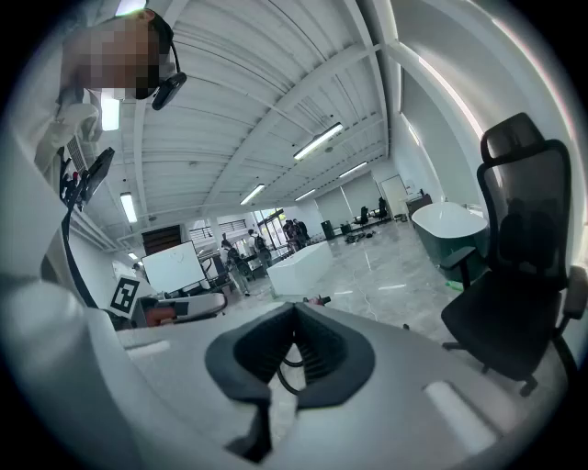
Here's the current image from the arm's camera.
(1) Distance between pixel (220, 160) and pixel (262, 154) please
Report lengths in cm. Round it. Reply in plain English.
Solution: The distance is about 92 centimetres.
(2) Any idea how far pixel (326, 108) is from pixel (196, 191) in cm? Round it. Reply in plain English.
Solution: Just about 350 centimetres.
(3) Estimate the camera's range to pixel (196, 191). Report lengths in cm. Round it. Reply in plain English.
Solution: I'd estimate 303 centimetres.
(4) Which is further off, pixel (210, 119) or pixel (326, 108)? Reply in plain English.
Solution: Probably pixel (326, 108).
